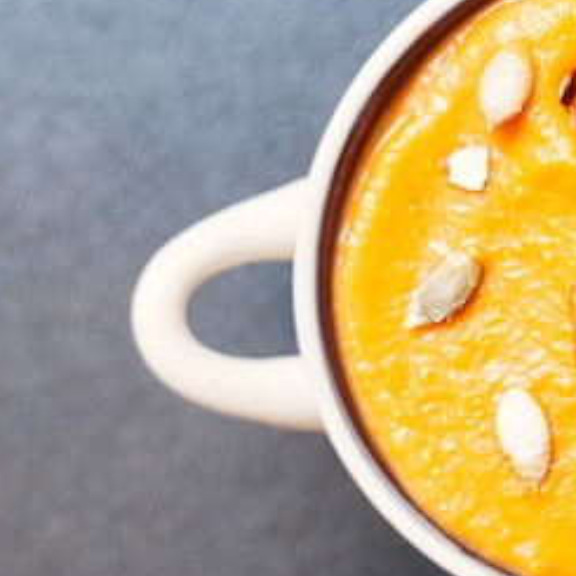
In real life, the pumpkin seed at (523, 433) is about 1.7 centimetres long.
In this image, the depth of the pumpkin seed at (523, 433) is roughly 41.3 centimetres.
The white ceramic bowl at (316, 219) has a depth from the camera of 41.5 centimetres.
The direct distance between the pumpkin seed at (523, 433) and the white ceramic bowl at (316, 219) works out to 5.1 centimetres.
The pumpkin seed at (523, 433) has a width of 0.9 centimetres.
